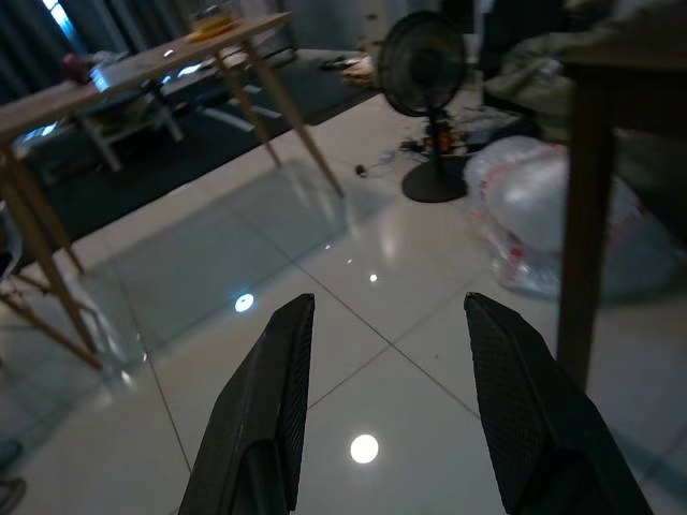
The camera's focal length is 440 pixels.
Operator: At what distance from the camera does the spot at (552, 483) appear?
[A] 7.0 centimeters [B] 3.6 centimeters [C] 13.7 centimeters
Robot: [A] 7.0 centimeters
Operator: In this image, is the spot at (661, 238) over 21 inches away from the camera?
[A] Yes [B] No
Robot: [A] Yes
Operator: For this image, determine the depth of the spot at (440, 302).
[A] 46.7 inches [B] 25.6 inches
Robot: [A] 46.7 inches
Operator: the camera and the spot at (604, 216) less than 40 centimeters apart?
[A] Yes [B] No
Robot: [B] No
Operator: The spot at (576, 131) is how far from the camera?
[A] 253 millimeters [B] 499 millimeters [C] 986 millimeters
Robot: [B] 499 millimeters
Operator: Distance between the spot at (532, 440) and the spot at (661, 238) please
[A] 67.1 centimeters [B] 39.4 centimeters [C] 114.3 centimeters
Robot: [C] 114.3 centimeters
